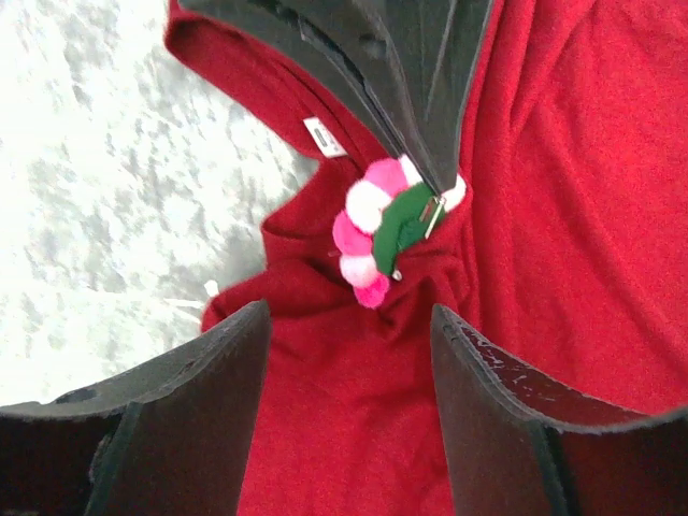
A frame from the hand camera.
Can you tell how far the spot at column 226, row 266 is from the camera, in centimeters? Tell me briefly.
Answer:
From the viewpoint of this photo, the spot at column 226, row 266 is 24 centimeters away.
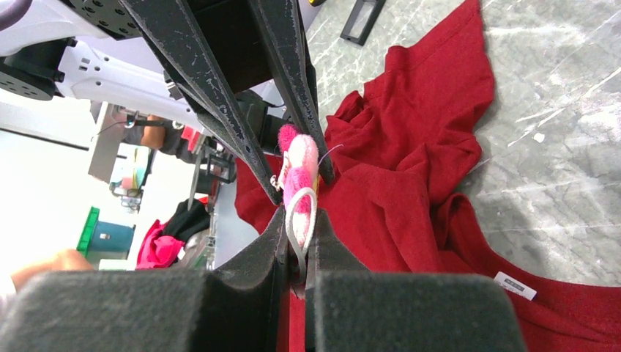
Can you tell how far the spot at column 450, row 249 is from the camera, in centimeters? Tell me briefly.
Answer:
From the viewpoint of this photo, the spot at column 450, row 249 is 25 centimeters away.
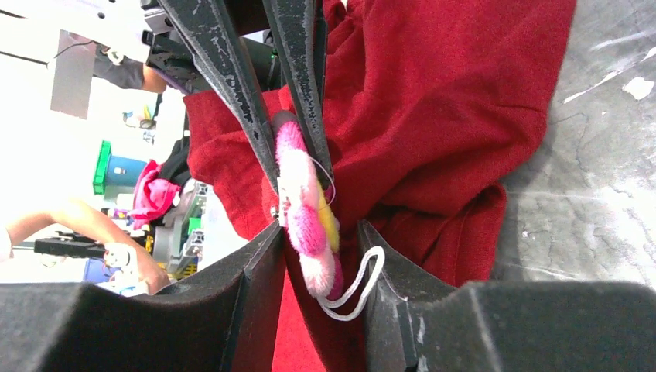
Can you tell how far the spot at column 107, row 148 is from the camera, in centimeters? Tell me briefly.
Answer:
From the viewpoint of this photo, the spot at column 107, row 148 is 241 centimeters away.
